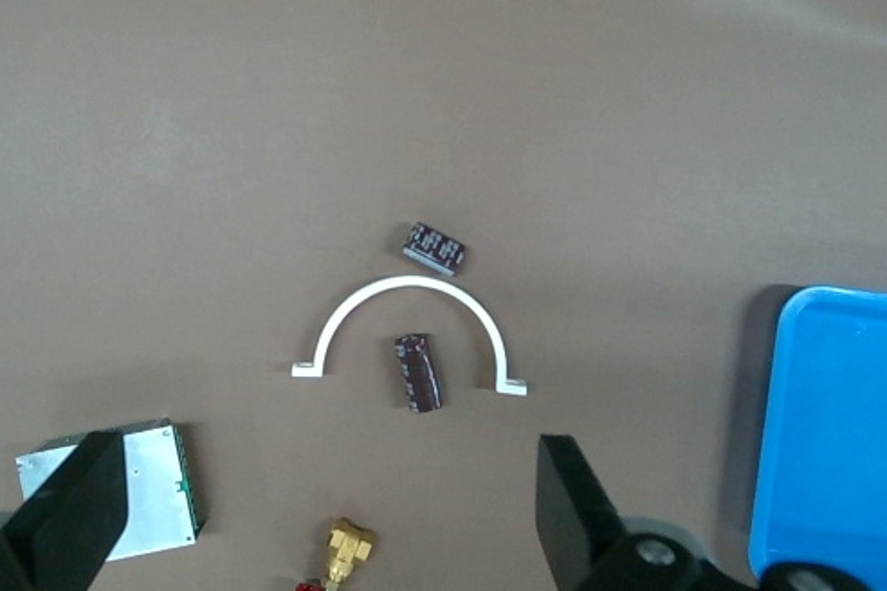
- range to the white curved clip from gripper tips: 17.6 inches
